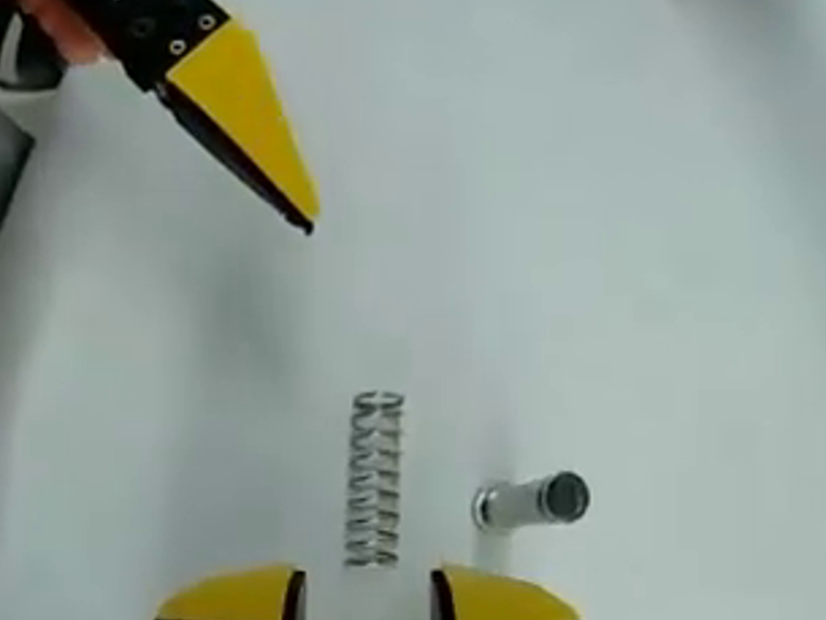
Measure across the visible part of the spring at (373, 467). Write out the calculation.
Actual size ≈ 5.5 cm
Edges: (371, 567), (376, 391)
Size in the image = sqrt((376 - 371)^2 + (567 - 391)^2) = 176 px
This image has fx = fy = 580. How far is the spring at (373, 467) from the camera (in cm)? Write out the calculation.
Depth = focal length * actual size / size in the image = 580 * 5.5 / 176 = 18.1 cm
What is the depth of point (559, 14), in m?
0.253
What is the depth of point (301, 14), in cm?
24.4
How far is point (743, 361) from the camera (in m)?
0.186
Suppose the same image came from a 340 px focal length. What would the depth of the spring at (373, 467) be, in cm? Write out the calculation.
Depth = focal length * actual size / size in the image = 340 * 5.5 / 176 = 10.6 cm
